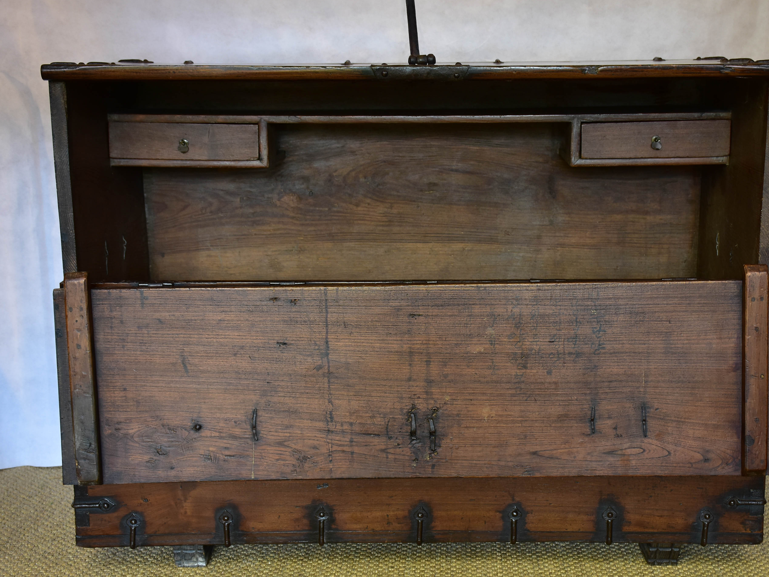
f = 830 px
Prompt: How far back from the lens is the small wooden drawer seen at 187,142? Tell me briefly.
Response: Its depth is about 118.9 cm.

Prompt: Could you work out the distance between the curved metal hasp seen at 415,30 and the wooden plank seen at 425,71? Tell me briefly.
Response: ~12.2 cm

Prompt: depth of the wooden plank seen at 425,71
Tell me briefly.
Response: Looks like 107.6 cm.

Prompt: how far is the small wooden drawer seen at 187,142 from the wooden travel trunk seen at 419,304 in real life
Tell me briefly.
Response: Straight line: 42.3 cm.

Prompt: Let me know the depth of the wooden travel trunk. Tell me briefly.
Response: I'd say 107.0 cm.

